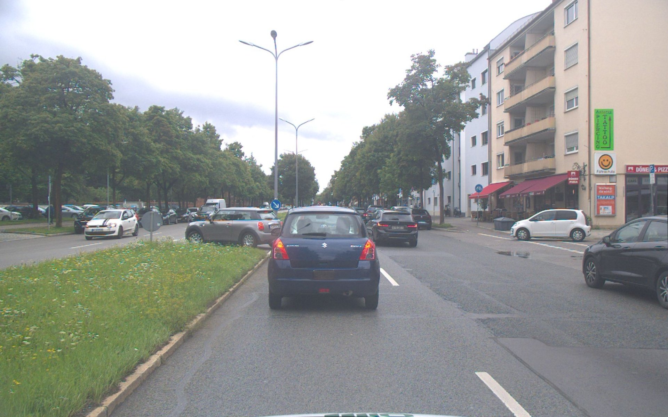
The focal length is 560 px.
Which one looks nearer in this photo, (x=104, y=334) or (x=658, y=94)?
(x=104, y=334)

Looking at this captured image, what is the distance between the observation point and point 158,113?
55786 millimetres

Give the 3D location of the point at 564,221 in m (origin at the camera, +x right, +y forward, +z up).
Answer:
(10.45, 26.04, -0.74)

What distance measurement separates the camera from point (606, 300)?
31.9 feet

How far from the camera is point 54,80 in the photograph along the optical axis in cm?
3587

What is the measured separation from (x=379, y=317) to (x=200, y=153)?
6054 cm

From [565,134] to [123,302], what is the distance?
35925 millimetres

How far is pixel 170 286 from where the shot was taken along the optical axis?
838cm

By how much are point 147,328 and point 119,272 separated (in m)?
5.71

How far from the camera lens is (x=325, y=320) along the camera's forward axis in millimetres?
7816

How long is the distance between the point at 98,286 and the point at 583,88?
34.0 metres

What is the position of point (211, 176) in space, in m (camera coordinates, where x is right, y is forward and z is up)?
(-17.94, 78.36, 3.85)

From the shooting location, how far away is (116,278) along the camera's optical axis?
910cm

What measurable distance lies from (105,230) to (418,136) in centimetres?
2269

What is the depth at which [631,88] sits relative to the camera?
34.4 meters

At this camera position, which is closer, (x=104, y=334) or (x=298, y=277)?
(x=104, y=334)

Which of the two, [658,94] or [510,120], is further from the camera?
[510,120]

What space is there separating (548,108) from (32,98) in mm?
36811

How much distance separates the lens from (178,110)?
2472 inches

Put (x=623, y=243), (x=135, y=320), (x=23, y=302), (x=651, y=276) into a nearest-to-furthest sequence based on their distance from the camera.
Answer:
1. (x=135, y=320)
2. (x=23, y=302)
3. (x=651, y=276)
4. (x=623, y=243)

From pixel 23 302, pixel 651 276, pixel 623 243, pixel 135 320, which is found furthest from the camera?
pixel 623 243

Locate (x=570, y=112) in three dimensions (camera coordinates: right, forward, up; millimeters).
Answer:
(15283, 37157, 5847)

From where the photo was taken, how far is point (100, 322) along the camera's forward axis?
5910 millimetres
